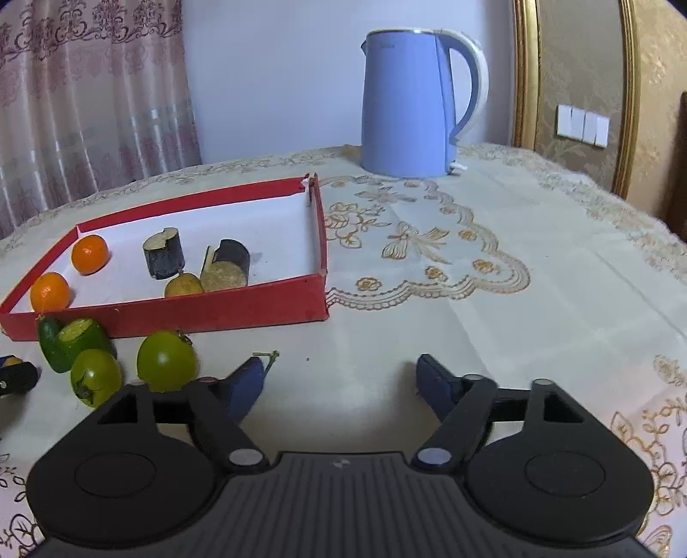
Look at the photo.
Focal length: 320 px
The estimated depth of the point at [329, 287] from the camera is 9.1 in.
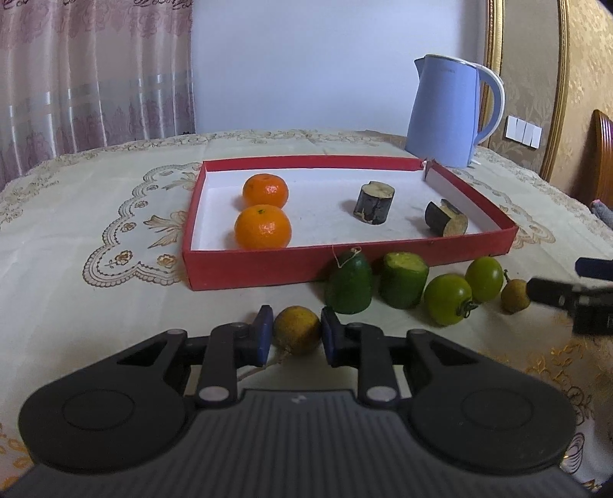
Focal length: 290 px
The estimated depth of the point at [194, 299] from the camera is 7.2 in.
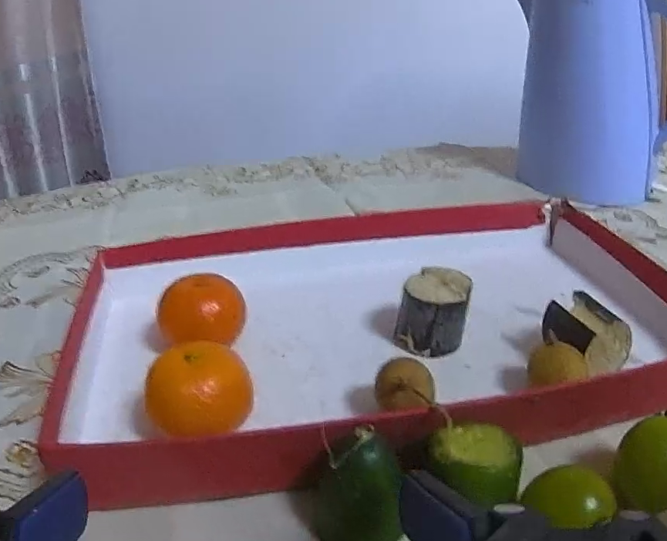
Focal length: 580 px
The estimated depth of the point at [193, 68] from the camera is 47.3 in.
